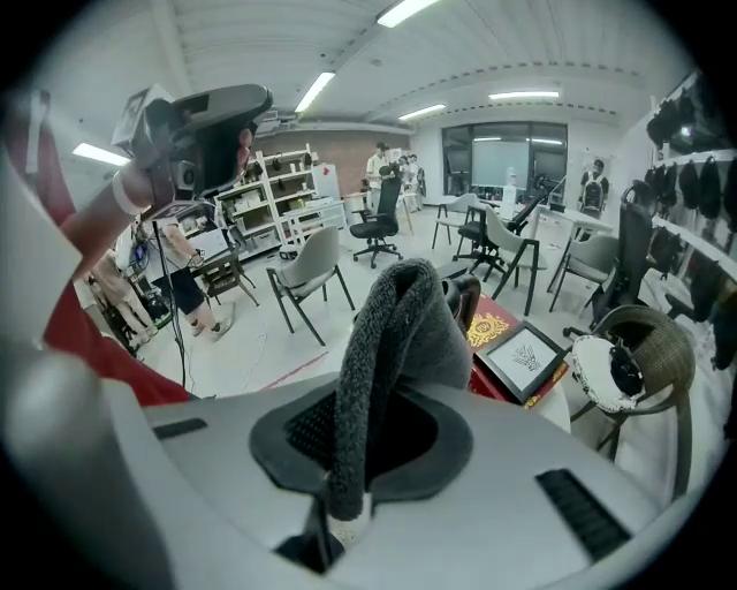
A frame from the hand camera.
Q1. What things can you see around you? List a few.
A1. Chairs, shelves, people, ceiling lights, a window, a dark grey cloth

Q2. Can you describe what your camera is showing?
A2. A fisheye view of a bright workroom with chairs, shelves and several people, with dark grey fabric held up close in the foreground.

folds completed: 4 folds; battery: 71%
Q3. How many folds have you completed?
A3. 4 folds

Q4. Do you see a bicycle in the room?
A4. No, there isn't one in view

Q5. Find the distance between the grey cloth near (397,328) and point (285,287). Use metres. Digits only.
A5. 1.06

